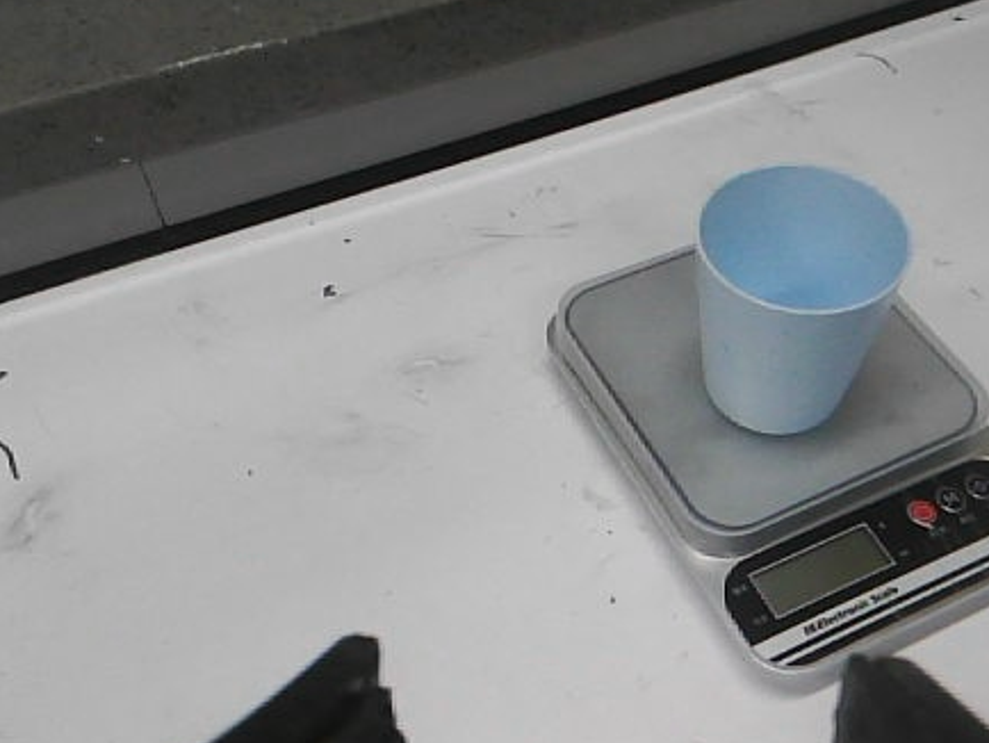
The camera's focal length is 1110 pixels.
> Give your best guess for how wide the pale blue cup is. Reply in plain English.
About 6.8 centimeters, judging by the image.
> longest dimension the pale blue cup
Reply in plain English.
Maybe 9.8 centimeters.
